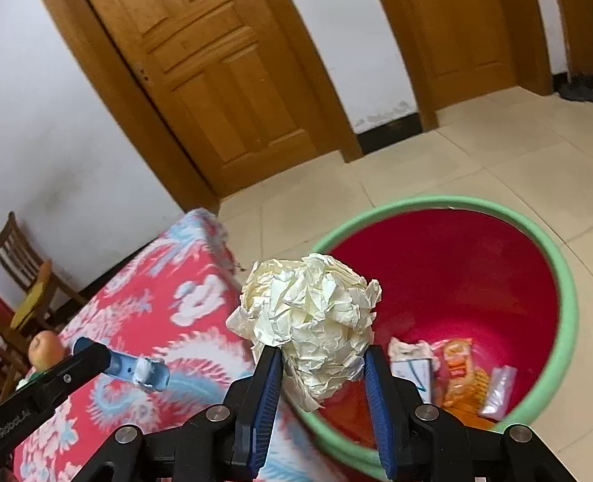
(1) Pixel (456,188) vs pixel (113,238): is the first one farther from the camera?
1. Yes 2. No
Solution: 2.
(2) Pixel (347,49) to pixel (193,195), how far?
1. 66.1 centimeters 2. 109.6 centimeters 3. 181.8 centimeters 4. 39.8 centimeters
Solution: 2.
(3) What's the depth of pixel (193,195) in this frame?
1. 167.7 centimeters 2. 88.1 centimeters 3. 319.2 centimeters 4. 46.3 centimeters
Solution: 1.
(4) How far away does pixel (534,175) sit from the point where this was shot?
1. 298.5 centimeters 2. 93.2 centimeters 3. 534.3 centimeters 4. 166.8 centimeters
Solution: 2.
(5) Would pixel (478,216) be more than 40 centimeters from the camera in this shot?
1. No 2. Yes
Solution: 1.
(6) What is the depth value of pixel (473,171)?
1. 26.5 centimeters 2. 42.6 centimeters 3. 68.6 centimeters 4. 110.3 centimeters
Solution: 4.
